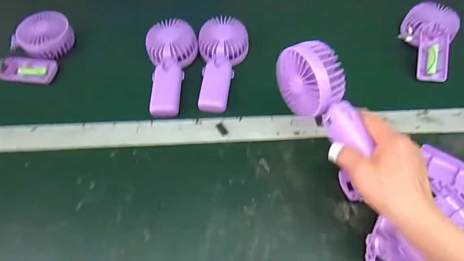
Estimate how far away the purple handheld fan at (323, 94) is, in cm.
35.2
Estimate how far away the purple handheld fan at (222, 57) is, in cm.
50.9
